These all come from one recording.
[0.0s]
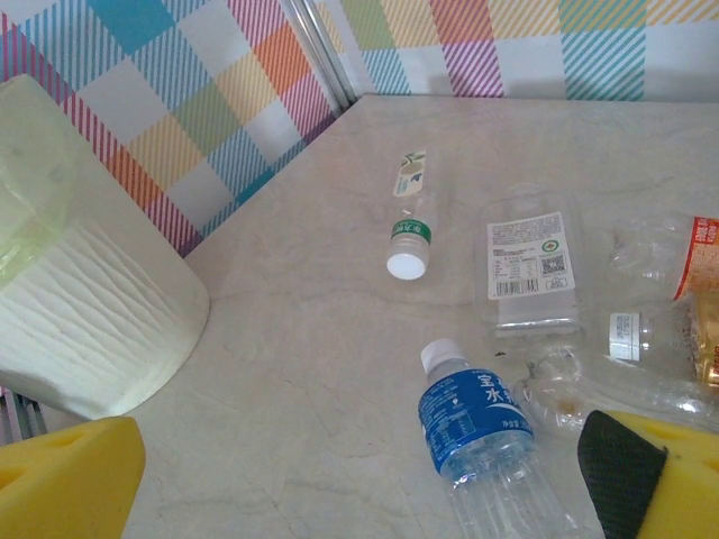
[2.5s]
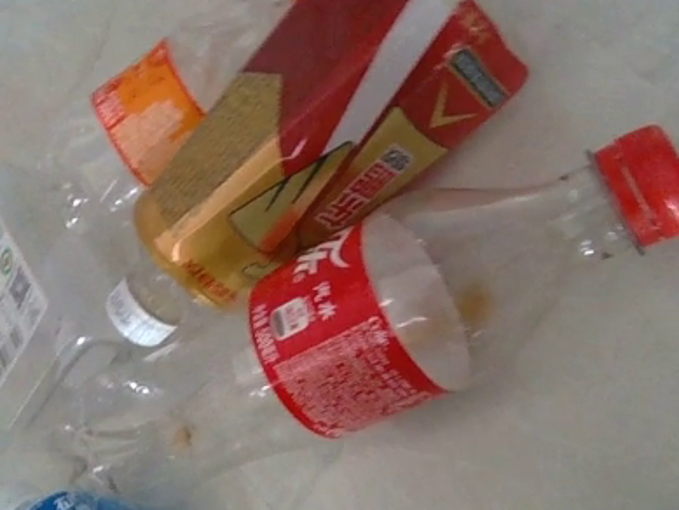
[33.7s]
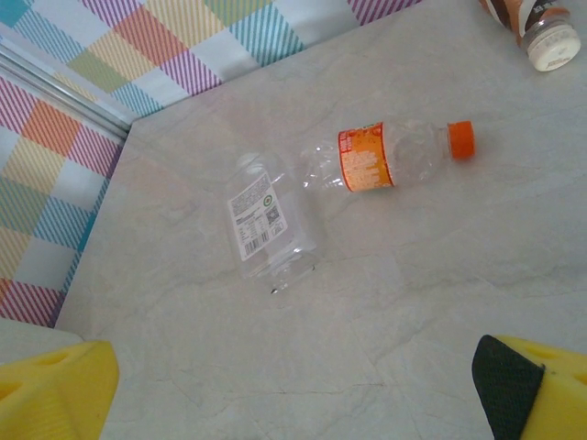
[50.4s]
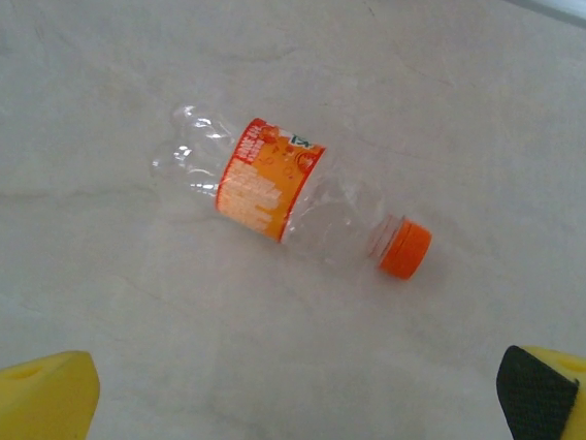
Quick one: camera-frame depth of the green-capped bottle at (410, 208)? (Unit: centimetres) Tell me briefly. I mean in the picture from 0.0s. That's 44.6 cm.
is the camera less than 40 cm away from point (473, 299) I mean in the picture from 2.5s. yes
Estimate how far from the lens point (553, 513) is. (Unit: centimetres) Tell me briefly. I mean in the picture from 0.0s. It's about 26.8 cm away.
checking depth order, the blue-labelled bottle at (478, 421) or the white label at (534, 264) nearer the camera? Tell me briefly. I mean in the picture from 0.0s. It looks like the blue-labelled bottle is nearer.
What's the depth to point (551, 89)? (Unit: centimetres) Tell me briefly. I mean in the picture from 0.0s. I'd say 56.0 cm.
